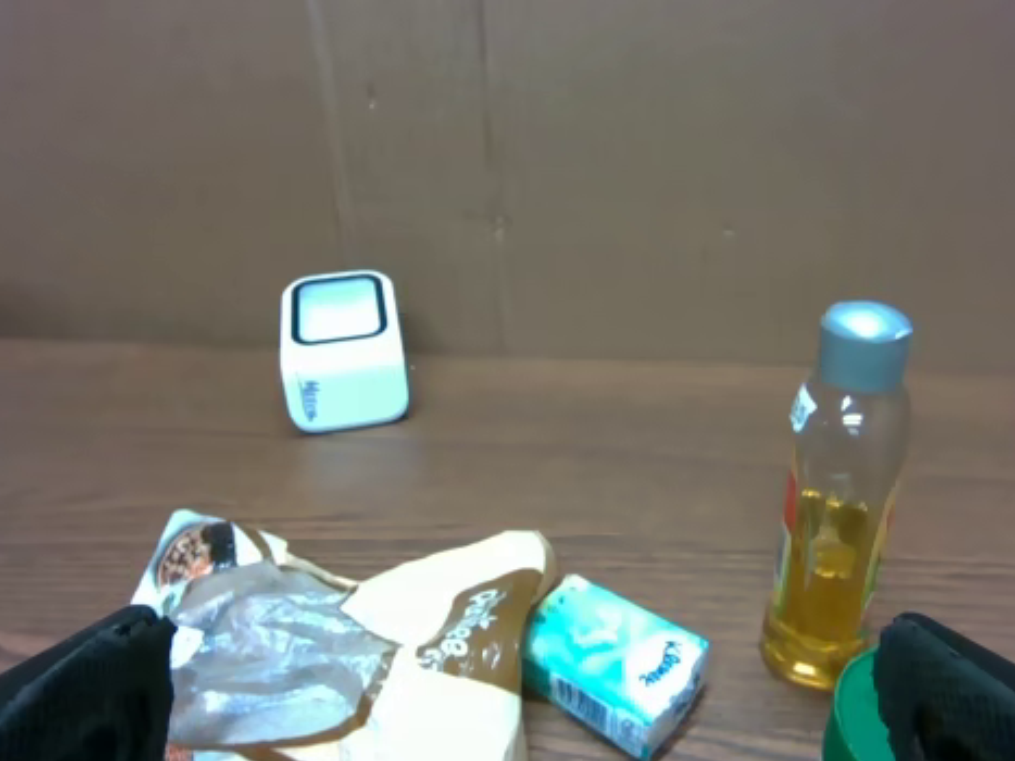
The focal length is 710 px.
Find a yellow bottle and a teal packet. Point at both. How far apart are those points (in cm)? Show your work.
Yellow bottle: at (848, 414), depth ≈ 26.0 cm
Teal packet: at (613, 662), depth ≈ 29.4 cm
Offset across the image ≈ 13.4 cm
Depth offset = 29.4 − 26.0 = 3.4 cm
Total distance = √(offset across the image² + depth offset²) = √(13.4² + 3.4²) = 13.8 cm
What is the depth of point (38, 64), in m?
0.627
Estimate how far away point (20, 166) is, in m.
0.681
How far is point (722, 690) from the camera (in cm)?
30.8
